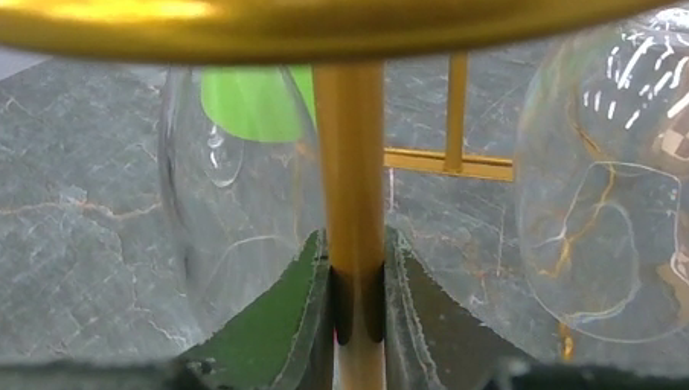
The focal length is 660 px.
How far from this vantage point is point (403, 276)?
11.1cm

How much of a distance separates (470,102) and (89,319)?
1.071 ft

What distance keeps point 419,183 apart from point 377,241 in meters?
0.37

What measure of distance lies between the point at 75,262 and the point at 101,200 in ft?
0.20

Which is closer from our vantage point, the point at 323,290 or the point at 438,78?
the point at 323,290

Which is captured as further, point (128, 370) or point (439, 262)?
point (439, 262)

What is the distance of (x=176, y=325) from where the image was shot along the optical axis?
0.42 metres

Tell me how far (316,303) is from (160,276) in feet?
1.22

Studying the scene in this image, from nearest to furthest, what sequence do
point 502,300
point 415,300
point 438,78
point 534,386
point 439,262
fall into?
point 534,386 → point 415,300 → point 502,300 → point 439,262 → point 438,78

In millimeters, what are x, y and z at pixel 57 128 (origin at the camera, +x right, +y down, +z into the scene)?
(-252, -59, 582)

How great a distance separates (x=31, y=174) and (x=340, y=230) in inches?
19.74

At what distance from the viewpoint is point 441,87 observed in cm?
55.3

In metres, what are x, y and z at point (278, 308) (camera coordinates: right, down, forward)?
(-0.010, 0.017, 0.098)

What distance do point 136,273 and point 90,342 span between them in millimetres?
55

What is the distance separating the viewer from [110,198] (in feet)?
1.68

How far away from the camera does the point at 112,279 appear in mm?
454

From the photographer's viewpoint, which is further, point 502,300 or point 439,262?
point 439,262

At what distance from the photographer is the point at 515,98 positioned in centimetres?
53.2

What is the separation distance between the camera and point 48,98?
61.8 cm

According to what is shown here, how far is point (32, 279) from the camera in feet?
1.52

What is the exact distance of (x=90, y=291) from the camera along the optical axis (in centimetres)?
44.9

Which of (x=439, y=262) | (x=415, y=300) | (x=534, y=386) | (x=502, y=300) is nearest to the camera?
(x=534, y=386)

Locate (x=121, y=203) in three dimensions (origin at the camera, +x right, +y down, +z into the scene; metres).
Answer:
(-0.169, 0.006, 0.505)
